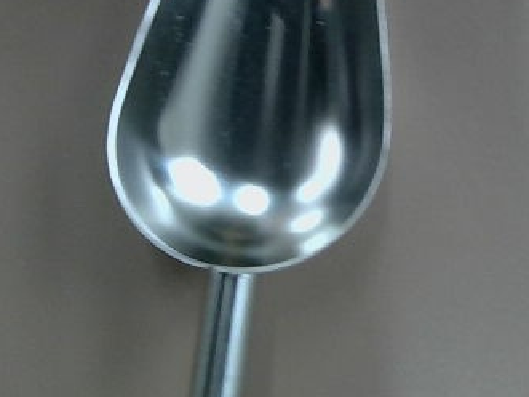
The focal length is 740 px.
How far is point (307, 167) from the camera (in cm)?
26.3
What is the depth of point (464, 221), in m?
0.286
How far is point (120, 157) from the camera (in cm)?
26.0
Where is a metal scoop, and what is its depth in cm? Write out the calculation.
Pixel: (250, 122)
Edge pixels: (120, 203), (368, 203)
Size in the image = 368 − 120 = 248 px
True size ≈ 8.9 cm
Depth = focal length × true size ÷ size in the image = 740 × 8.9 ÷ 248 = 26.6 cm
